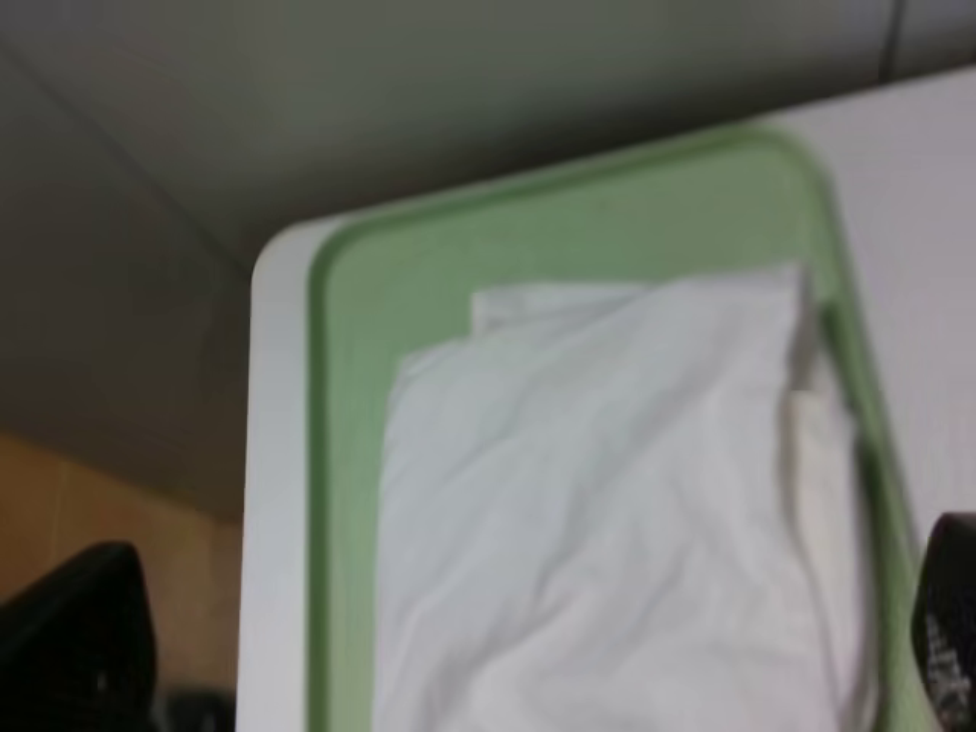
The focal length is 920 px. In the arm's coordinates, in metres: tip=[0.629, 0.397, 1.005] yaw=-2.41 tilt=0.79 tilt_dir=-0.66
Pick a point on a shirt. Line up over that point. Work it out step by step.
Shirt: pixel (610, 520)
Going straight down, the gripper lands at: (624, 687)
Error right in the image ≈ -0.001 m
Error up in the image ≈ 0.067 m
Image right, in the arm's axes = (cos(yaw), sin(yaw)) = (cos(-2.41), sin(-2.41)) = (-0.744, -0.668)
Image up, in the arm's axes = (-sin(yaw), cos(yaw)) = (0.668, -0.744)
Move = error right * image right + error up * image up = -0.001 * (-0.744, -0.668) + 0.067 * (0.668, -0.744) = (0.046, -0.049) m
Goal = tip + move = (0.629, 0.397) + (0.046, -0.049) = (0.675, 0.348) m
Length of the move = sqrt(0.046^2 + (-0.049)^2) = 0.067 m
Lined up to begin with (within 0.02 m)? 0.067 >= 0.02, so no
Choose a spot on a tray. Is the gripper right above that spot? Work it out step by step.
Tray: pixel (348, 459)
Going straight down, the gripper lands at: (624, 687)
Error right in the image ≈ -0.125 m
Error up in the image ≈ 0.105 m
Image right, in the arm's axes = (cos(yaw), sin(yaw)) = (cos(-2.41), sin(-2.41)) = (-0.744, -0.668)
Image up, in the arm's axes = (-sin(yaw), cos(yaw)) = (0.668, -0.744)
Move = error right * image right + error up * image up = -0.125 * (-0.744, -0.668) + 0.105 * (0.668, -0.744) = (0.163, 0.005) m
Goal = tip + move = (0.629, 0.397) + (0.163, 0.005) = (0.792, 0.402) m
Length of the move = sqrt(0.163^2 + 0.005^2) = 0.163 m
Lined up (within 0.02 m)? 0.163 >= 0.02, so no
